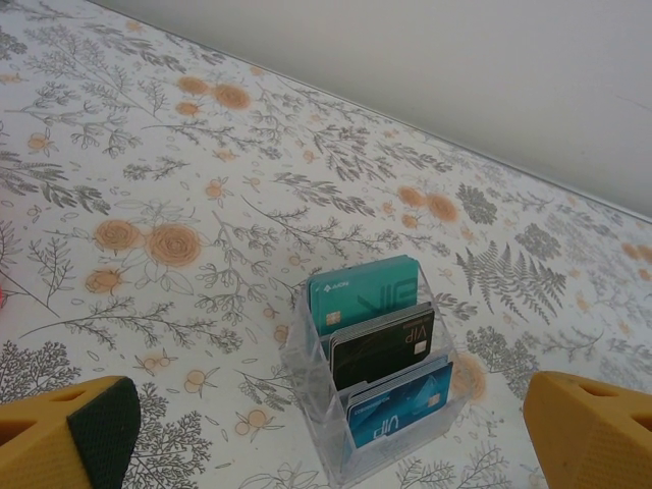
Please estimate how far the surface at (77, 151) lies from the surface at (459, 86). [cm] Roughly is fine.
47
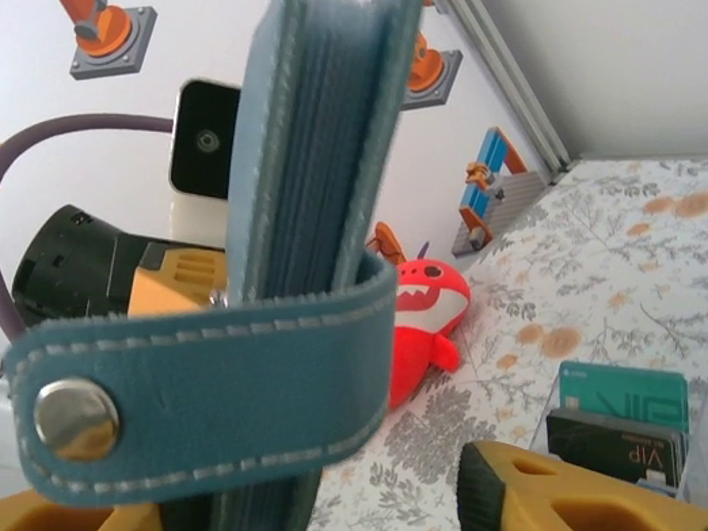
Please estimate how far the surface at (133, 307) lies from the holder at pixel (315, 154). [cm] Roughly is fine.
9
